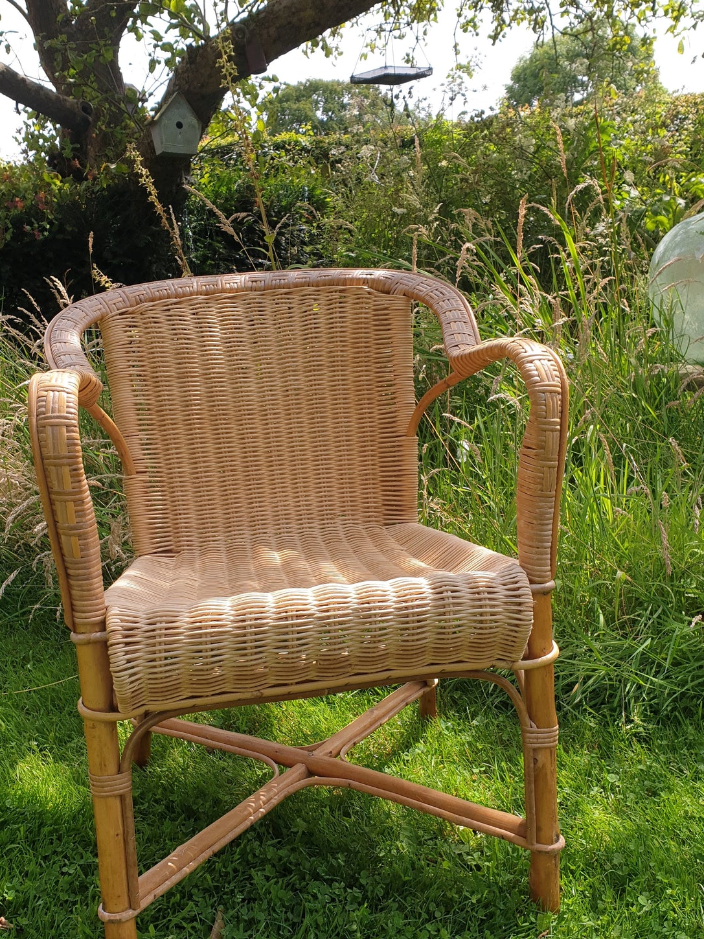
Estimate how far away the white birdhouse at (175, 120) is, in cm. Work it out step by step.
Edges: (177, 91), (177, 155)
Physical span ~ 26.3 cm
Span in the image = 155 - 91 = 64 px
Focal length ~ 850 px
Distance from the camera = focal length * physical span / span in the image = 850 * 26.3 / 64 = 349.3 cm
